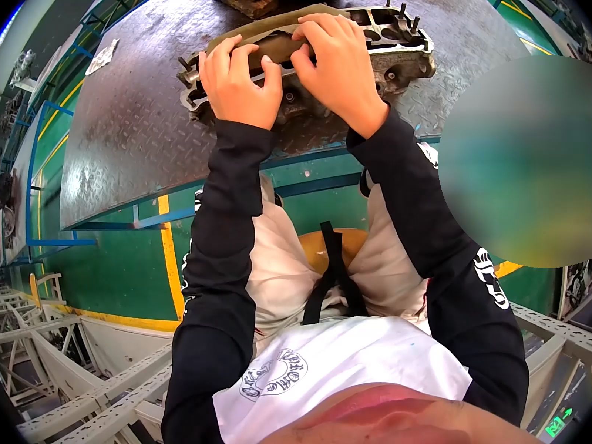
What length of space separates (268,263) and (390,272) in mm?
208

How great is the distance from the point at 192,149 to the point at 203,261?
0.248 metres

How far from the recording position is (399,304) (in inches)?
14.45

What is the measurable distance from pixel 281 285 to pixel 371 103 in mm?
328

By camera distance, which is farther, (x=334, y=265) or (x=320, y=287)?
(x=334, y=265)

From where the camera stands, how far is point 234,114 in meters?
0.225

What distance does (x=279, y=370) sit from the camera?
0.218 meters

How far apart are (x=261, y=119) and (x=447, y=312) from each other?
32.4cm

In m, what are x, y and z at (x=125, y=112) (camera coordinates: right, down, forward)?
(-0.472, -0.302, 0.444)

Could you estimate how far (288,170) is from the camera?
1.093 meters

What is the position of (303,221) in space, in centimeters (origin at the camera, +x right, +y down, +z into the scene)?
(3.0, -0.2, 86.1)

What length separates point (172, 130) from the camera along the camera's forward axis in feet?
1.378

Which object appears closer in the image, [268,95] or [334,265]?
[268,95]

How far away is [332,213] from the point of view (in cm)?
89.5

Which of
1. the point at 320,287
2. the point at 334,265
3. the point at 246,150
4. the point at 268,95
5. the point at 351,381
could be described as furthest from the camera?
the point at 334,265

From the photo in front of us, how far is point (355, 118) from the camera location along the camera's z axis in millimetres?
217

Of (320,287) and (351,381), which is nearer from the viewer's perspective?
(351,381)

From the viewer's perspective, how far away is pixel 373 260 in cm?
39.6

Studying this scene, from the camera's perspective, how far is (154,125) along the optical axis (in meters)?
0.429

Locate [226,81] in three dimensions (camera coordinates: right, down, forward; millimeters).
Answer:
(-74, -150, 201)

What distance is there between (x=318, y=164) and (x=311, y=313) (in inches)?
31.32

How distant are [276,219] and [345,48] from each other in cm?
29.9

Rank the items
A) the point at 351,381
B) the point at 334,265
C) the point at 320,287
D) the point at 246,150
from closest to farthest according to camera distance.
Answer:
the point at 351,381 → the point at 246,150 → the point at 320,287 → the point at 334,265
